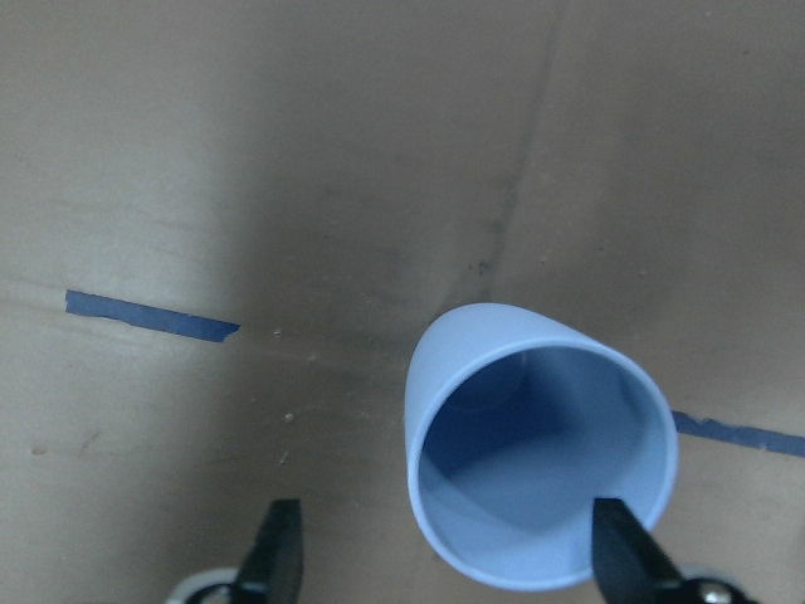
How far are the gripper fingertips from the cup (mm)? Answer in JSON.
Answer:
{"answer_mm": 98}
